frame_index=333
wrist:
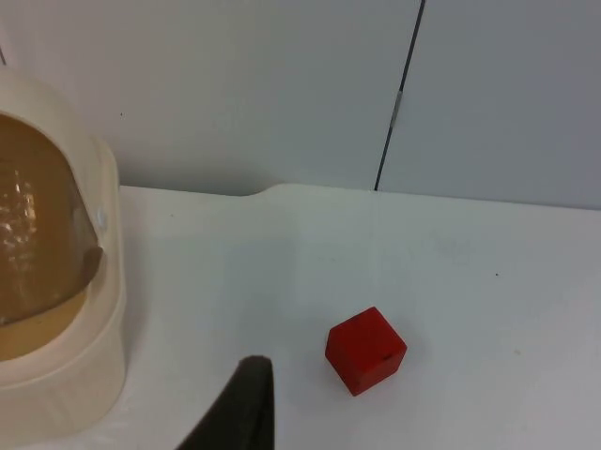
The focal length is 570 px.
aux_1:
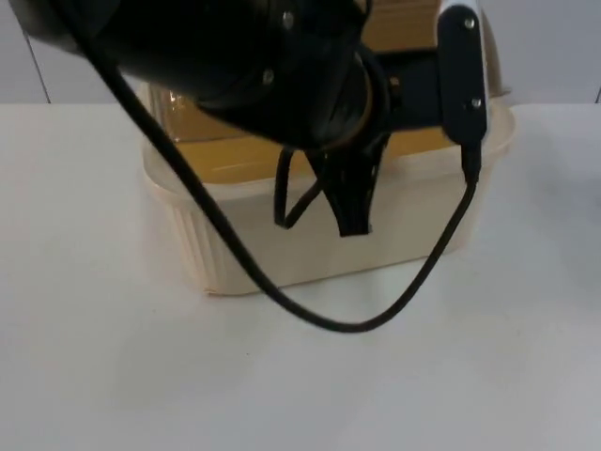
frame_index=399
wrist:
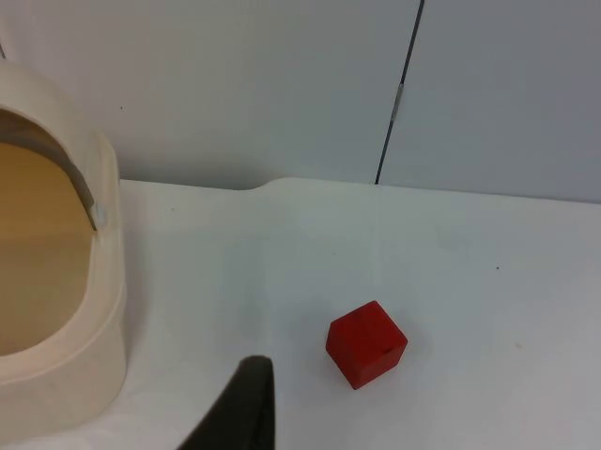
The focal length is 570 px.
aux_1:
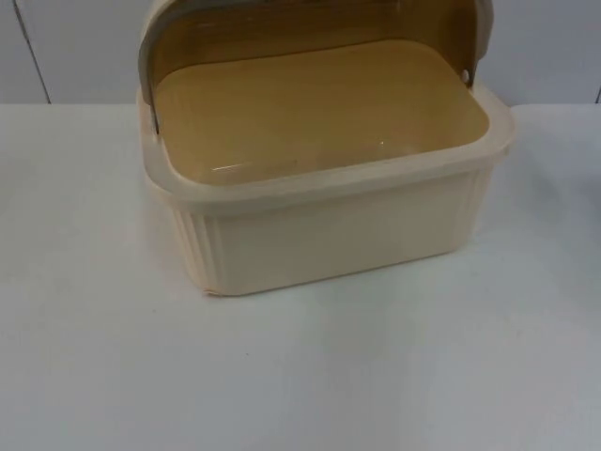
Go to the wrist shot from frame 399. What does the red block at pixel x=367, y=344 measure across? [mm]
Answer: 68
